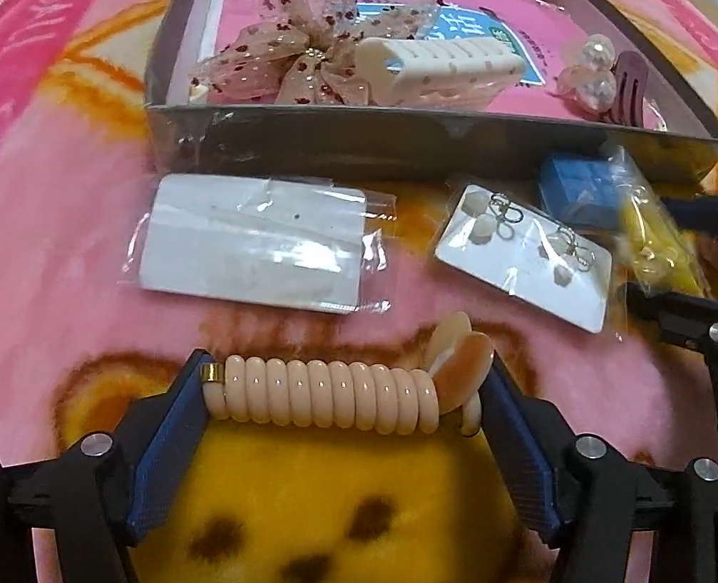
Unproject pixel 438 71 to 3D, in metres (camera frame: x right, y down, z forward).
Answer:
(0.030, -0.080, 0.145)

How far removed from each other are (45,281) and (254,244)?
8.0 cm

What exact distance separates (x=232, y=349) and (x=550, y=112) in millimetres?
201

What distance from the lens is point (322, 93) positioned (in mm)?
164

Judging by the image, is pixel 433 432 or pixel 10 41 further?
pixel 10 41

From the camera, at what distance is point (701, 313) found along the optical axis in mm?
123

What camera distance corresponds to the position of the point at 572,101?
0.719 ft

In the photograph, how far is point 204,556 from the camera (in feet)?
0.310

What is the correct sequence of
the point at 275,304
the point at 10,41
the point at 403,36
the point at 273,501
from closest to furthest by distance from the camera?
1. the point at 273,501
2. the point at 275,304
3. the point at 403,36
4. the point at 10,41

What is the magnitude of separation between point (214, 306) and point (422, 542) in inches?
3.69

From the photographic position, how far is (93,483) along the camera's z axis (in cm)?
6.2

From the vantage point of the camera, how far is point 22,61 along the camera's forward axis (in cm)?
19.1

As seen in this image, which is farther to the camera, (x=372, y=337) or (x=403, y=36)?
(x=403, y=36)

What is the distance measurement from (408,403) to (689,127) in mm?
261

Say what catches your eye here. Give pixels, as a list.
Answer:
- peach spiral hair tie [325,392]

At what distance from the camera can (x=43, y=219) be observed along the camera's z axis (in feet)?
0.459

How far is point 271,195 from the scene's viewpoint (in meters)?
0.135

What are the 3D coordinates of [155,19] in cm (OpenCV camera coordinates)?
(-13.0, -17.1, 21.8)
